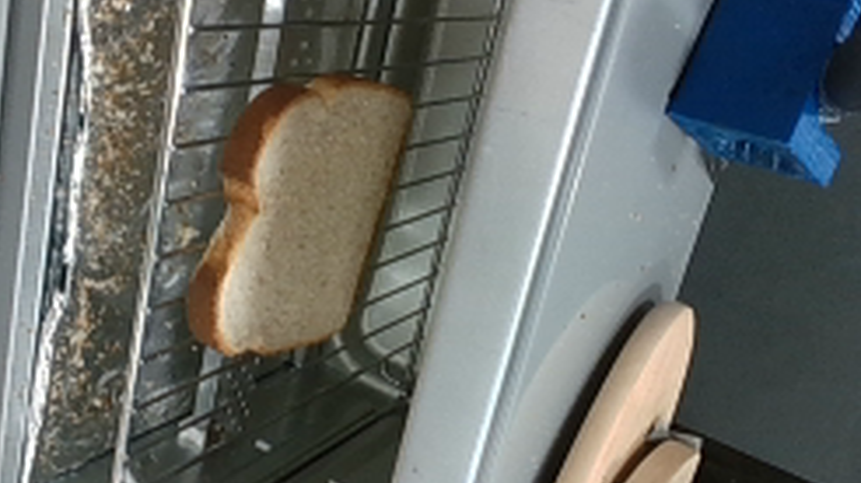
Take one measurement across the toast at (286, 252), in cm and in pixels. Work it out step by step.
Physical span ≈ 9.9 cm
Endpoints: (262, 350), (332, 75)
Span in the image = √((332 - 262)² + (350 - 75)²) = 284 px
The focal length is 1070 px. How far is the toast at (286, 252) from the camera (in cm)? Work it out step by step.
Distance = focal length · physical span / span in the image = 1070 · 9.9 / 284 = 37.3 cm
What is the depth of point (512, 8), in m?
0.268
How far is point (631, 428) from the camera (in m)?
0.381
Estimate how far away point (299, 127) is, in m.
0.347
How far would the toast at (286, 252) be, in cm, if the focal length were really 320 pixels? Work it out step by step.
Distance = focal length · physical span / span in the image = 320 · 9.9 / 284 = 11.2 cm
